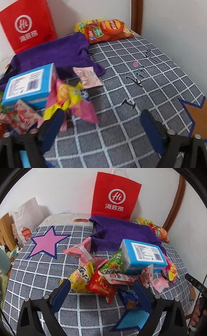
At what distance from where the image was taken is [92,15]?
19.11 inches

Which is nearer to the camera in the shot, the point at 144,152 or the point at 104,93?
the point at 144,152

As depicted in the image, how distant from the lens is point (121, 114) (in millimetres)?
199

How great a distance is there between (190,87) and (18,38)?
2.203 feet

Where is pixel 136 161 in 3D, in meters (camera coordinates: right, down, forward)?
(0.055, 0.132, 0.135)

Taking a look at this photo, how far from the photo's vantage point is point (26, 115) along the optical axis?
0.590 feet

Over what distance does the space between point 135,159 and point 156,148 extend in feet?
0.344

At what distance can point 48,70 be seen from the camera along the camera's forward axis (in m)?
0.212

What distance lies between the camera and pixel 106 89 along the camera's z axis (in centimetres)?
24.3

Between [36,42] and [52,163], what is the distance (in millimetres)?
460

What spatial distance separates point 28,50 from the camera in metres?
0.359

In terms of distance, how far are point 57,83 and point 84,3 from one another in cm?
47.7

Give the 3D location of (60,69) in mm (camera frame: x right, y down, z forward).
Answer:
(-112, -37, 256)

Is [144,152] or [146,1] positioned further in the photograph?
[146,1]

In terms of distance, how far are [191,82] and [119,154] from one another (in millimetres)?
277

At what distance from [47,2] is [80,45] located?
338mm

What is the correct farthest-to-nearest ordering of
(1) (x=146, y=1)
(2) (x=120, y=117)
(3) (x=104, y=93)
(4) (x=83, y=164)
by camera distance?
1. (1) (x=146, y=1)
2. (3) (x=104, y=93)
3. (2) (x=120, y=117)
4. (4) (x=83, y=164)

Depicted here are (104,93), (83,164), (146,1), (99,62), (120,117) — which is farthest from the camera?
(146,1)

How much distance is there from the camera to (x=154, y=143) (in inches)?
2.78

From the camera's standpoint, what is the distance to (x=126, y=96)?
225 millimetres

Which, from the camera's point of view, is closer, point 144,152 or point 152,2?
point 144,152

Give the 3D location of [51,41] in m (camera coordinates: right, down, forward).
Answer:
(-0.219, -0.179, 0.375)

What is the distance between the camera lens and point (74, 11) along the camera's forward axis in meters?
0.435
